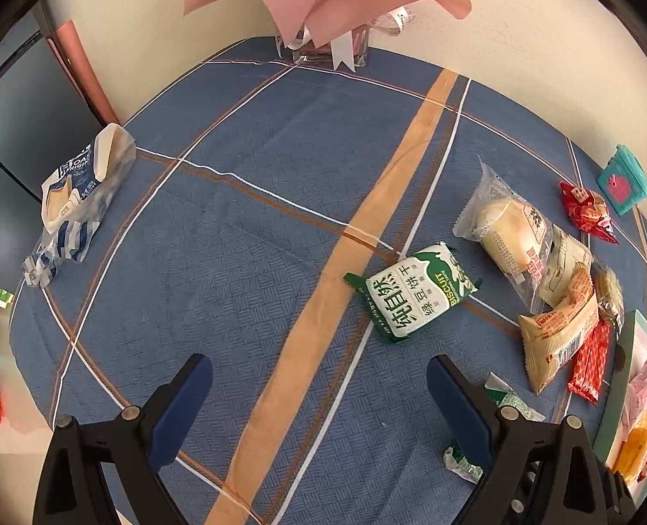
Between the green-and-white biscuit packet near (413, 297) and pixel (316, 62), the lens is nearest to the green-and-white biscuit packet near (413, 297).
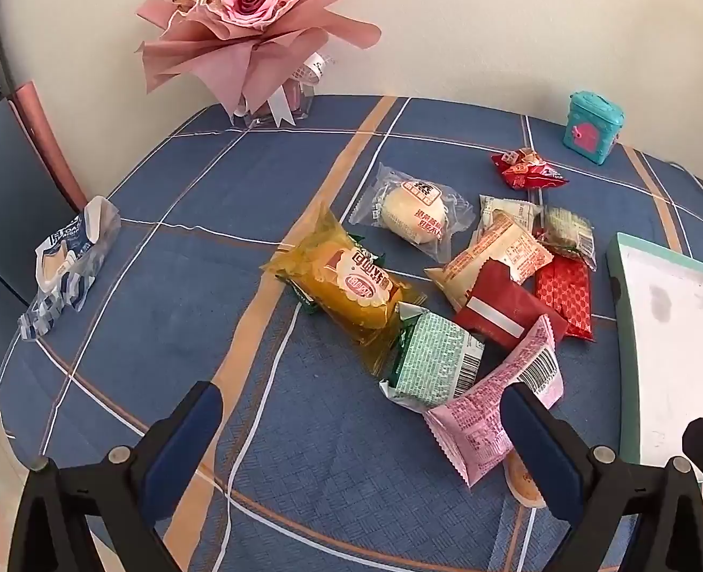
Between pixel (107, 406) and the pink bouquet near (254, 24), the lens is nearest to pixel (107, 406).
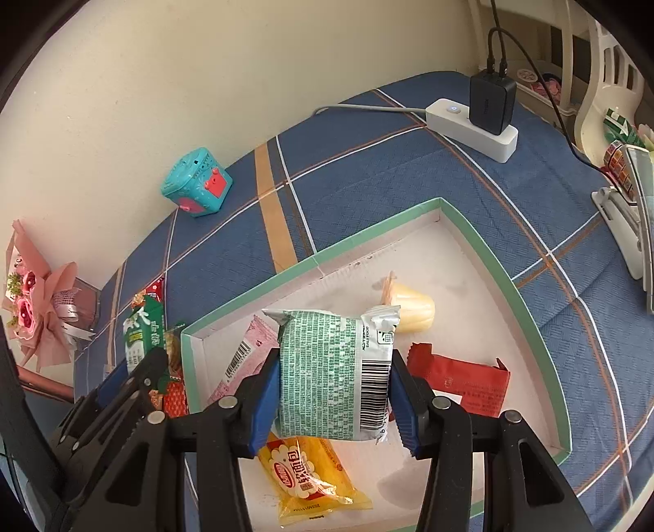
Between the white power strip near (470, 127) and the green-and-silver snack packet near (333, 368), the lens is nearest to the green-and-silver snack packet.
